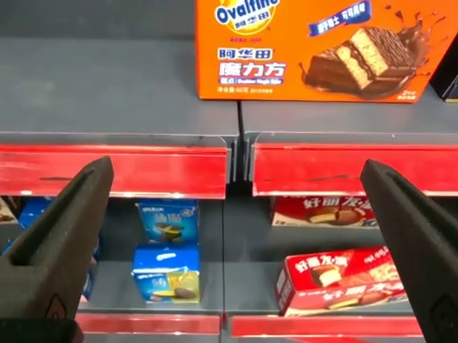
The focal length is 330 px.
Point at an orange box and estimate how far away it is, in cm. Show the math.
Position in the image: (295, 50)
Opposite edges: (197, 51), (445, 51)
Span in the image = 445 - 197 = 248 px
True span: about 17.1 cm
Distance = focal length * true span / span in the image = 330 * 17.1 / 248 = 22.8 cm
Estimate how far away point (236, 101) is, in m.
0.260
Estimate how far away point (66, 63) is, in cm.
29.6
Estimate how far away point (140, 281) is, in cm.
48.5
